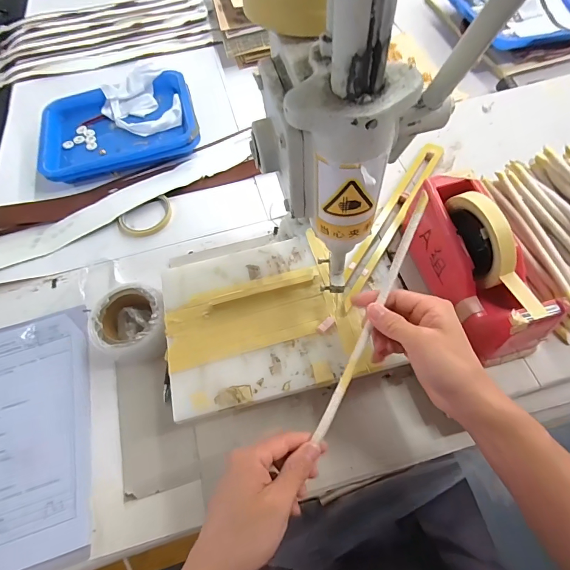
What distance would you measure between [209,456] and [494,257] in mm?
378

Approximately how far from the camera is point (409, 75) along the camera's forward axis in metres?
0.23

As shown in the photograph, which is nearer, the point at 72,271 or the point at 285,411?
the point at 285,411

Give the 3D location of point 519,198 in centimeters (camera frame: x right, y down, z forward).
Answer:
(27.4, -10.1, 43.1)

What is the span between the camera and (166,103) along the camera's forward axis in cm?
71.1

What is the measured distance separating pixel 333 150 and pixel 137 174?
0.51 meters

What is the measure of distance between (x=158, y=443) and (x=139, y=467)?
0.03m

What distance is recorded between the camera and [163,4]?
2.896ft

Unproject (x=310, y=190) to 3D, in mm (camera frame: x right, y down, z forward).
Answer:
(20, -75, 291)

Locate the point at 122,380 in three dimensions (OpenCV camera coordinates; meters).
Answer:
(-0.215, 0.125, 0.484)

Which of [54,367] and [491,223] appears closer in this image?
[491,223]

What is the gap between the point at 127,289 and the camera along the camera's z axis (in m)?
0.50

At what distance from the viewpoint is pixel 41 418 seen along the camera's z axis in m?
0.46

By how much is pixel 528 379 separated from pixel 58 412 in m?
0.55

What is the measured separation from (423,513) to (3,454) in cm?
56.1

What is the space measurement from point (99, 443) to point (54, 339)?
169mm

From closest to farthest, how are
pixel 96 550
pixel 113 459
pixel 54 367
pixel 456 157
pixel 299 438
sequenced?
pixel 299 438
pixel 96 550
pixel 113 459
pixel 54 367
pixel 456 157

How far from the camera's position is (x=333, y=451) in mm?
431

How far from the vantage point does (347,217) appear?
29.7 centimetres

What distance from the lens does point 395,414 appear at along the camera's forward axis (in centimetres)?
44.6

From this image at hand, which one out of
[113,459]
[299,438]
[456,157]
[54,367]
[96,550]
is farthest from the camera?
[456,157]

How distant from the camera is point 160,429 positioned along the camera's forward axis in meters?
0.45
